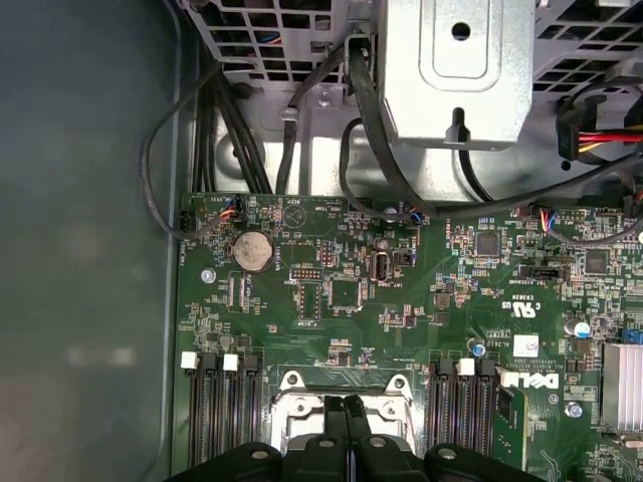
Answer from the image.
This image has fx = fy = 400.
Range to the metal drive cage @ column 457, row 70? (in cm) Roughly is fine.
13
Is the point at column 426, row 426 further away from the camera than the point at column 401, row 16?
yes
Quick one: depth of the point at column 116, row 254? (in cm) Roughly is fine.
15
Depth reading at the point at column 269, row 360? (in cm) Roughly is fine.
21
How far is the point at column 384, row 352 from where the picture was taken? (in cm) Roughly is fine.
21
